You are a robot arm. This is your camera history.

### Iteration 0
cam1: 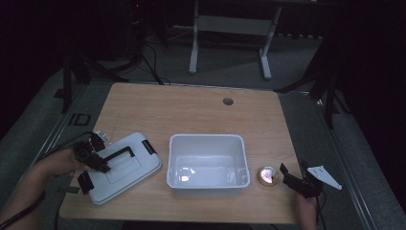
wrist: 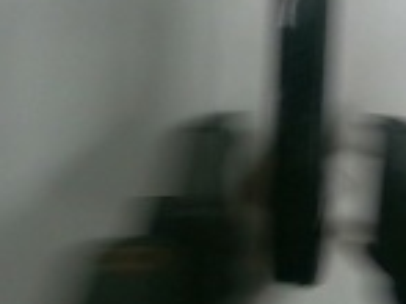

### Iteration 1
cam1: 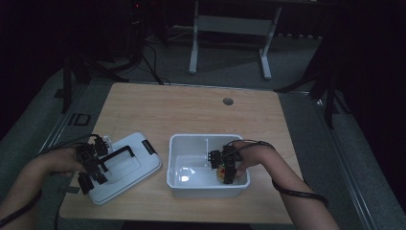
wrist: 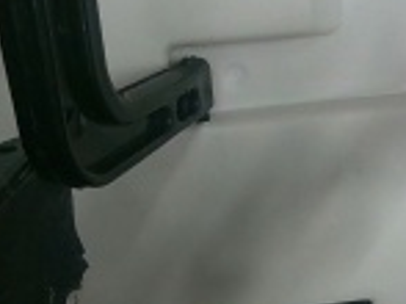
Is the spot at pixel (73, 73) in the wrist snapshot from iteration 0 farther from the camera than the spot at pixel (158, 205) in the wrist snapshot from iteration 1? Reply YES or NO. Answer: NO
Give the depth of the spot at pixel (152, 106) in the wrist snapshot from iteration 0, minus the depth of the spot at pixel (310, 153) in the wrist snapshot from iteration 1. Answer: -2.9 centimetres
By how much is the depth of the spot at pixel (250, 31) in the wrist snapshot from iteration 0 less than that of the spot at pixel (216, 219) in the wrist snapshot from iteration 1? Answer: 3.3 centimetres
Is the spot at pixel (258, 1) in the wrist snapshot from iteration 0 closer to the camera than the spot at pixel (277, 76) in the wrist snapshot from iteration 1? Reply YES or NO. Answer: YES
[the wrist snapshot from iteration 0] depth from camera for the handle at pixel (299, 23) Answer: 9.7 centimetres
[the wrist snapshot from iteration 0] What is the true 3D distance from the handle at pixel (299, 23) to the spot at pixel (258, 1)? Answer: 0.8 centimetres
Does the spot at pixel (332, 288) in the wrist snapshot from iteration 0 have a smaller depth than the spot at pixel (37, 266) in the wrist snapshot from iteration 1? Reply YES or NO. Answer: NO
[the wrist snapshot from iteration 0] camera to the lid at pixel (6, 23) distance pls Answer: 9.4 centimetres
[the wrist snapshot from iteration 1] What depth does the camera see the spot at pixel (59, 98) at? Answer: 7.9 centimetres
